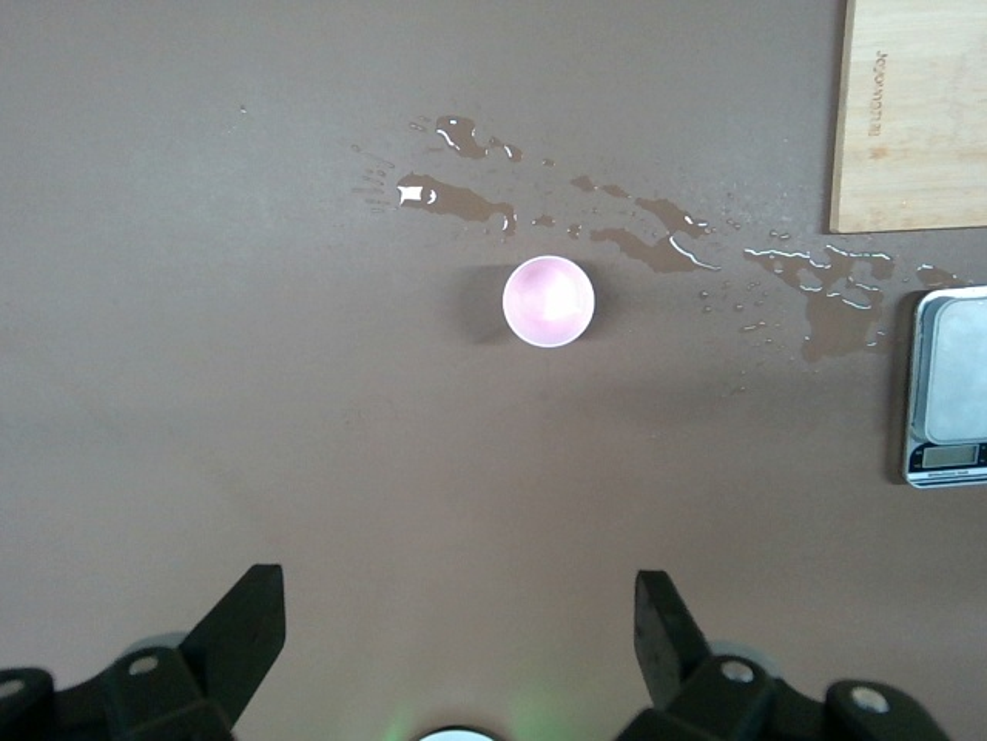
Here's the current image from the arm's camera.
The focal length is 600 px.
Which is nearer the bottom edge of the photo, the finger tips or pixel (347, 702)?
Pixel (347, 702) is nearer the bottom of the photo than the finger tips.

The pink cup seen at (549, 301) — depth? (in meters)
The camera is 0.538 metres from the pink cup seen at (549, 301).

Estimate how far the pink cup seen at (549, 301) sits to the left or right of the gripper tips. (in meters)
It's 0.056 metres right.

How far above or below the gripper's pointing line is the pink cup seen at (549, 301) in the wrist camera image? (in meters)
0.097 metres up relative to the gripper axis.

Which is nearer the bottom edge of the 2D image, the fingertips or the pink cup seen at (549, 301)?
The fingertips are closer to the bottom edge than the pink cup seen at (549, 301).

